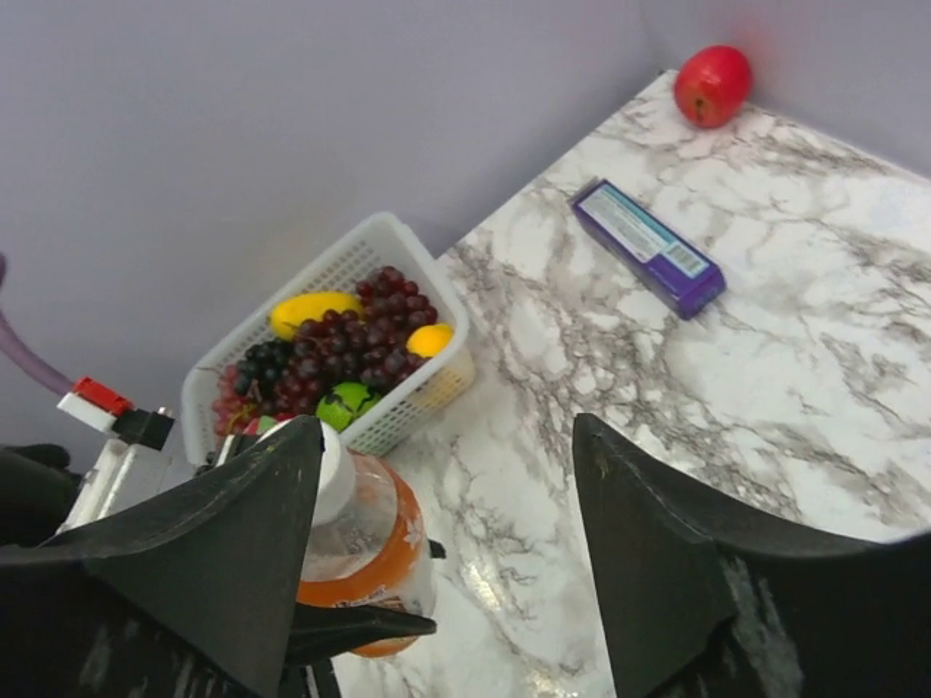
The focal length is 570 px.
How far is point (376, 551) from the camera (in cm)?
20.4
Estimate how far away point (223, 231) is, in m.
0.655
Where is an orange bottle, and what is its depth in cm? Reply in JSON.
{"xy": [367, 546], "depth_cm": 20.1}
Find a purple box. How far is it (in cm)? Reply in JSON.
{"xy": [674, 269], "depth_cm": 53.3}
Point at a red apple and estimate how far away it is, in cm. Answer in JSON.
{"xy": [716, 79], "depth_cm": 59.6}
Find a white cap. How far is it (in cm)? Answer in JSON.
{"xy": [338, 466], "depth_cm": 17.6}
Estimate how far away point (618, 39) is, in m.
0.718
